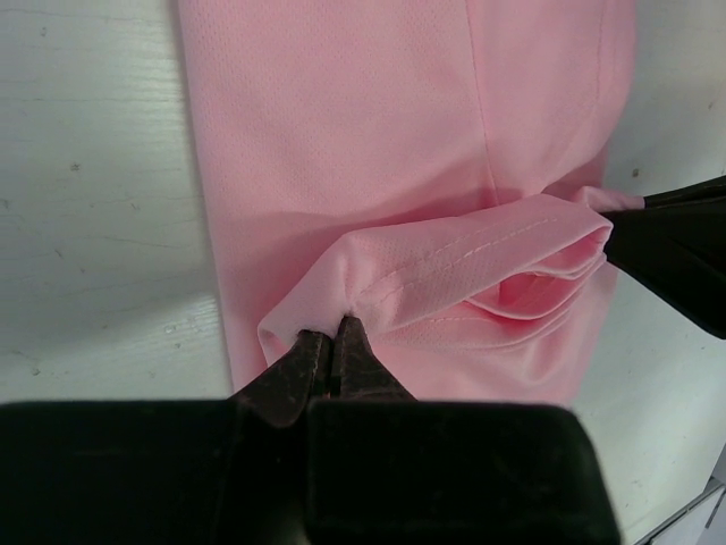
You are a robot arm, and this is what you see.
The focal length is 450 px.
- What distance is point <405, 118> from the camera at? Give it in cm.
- 16.4 centimeters.
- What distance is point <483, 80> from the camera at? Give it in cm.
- 17.5 centimeters.
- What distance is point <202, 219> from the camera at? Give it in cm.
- 15.1 centimeters.
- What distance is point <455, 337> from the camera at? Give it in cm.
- 18.9 centimeters.
